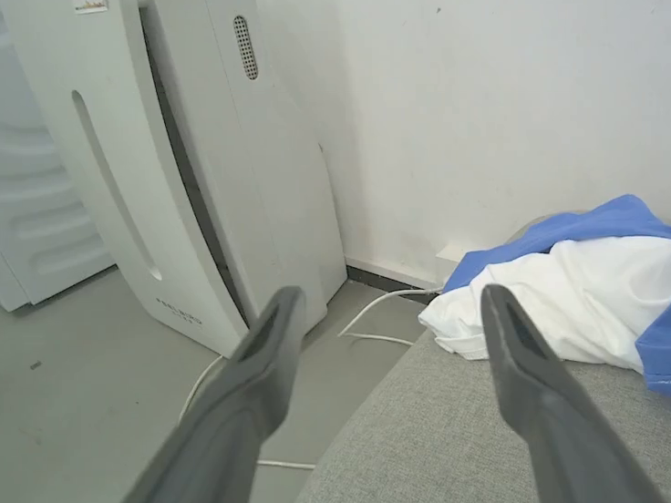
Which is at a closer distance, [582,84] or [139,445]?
[582,84]

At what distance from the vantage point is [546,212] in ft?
2.26

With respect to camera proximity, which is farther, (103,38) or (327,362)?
(327,362)

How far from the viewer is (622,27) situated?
0.49 metres

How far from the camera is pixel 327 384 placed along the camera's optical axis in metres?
0.87

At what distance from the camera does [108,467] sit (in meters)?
0.82

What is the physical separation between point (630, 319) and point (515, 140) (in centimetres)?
47.5

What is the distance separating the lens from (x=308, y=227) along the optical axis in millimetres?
909

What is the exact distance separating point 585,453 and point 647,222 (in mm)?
337

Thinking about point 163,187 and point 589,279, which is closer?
point 589,279

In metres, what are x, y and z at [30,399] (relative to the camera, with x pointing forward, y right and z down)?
(0.982, -0.599, 0.293)

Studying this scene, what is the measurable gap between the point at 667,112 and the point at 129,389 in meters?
1.04

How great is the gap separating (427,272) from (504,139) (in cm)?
36.9

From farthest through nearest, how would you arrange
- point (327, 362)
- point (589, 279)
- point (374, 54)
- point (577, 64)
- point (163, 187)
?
1. point (327, 362)
2. point (374, 54)
3. point (163, 187)
4. point (577, 64)
5. point (589, 279)

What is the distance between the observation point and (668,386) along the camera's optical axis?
22.5 cm

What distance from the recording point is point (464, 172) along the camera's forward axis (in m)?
0.77

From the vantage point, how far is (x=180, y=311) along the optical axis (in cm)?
95.4

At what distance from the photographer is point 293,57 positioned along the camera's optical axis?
35.57 inches

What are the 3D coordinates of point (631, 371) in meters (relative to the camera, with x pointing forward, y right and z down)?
(0.274, 0.195, 0.081)

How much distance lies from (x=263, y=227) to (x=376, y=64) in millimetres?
347

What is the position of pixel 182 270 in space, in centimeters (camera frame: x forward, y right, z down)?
(80.4, -25.3, 3.2)

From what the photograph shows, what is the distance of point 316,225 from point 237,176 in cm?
25.1

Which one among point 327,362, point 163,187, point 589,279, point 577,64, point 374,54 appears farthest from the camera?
point 327,362
